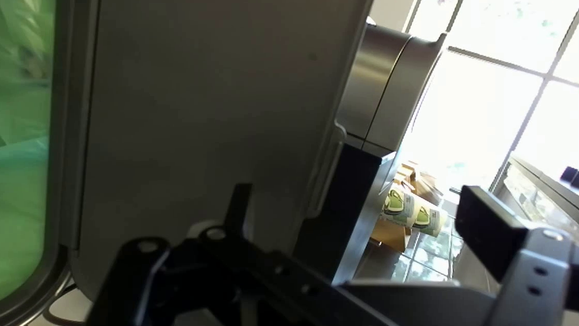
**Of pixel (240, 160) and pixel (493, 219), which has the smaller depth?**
pixel (493, 219)

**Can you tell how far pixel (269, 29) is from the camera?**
14.1 centimeters

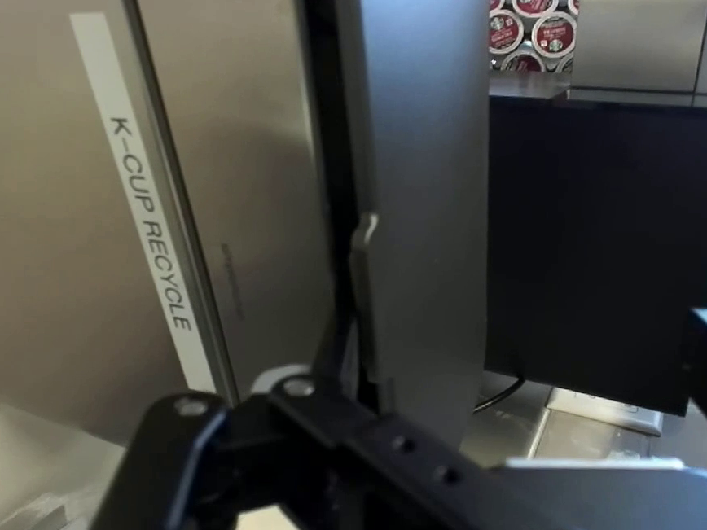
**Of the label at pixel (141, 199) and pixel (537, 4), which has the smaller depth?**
the label at pixel (141, 199)

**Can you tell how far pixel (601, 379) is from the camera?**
47.7 centimeters

